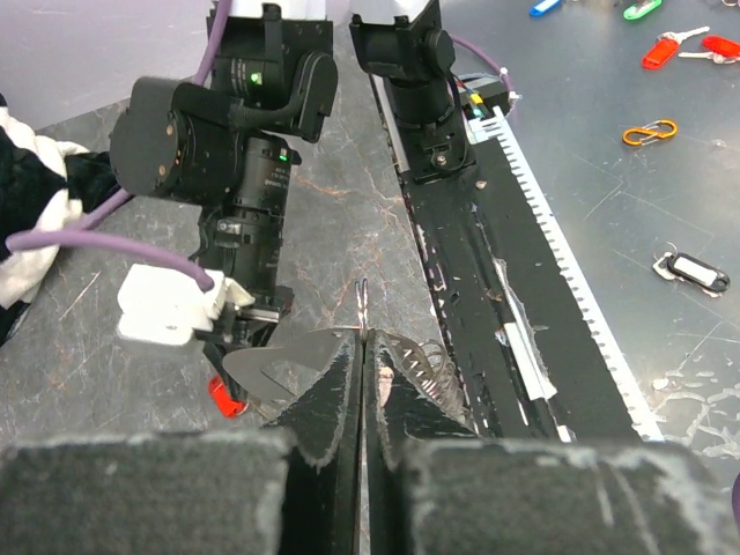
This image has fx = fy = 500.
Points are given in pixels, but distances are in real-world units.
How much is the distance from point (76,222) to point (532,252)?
Roughly 0.522 m.
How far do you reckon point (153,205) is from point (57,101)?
Straight line: 0.356 m.
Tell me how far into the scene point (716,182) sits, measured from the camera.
Point (716,182) sits about 0.451 m away.
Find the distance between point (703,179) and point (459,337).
0.270 m
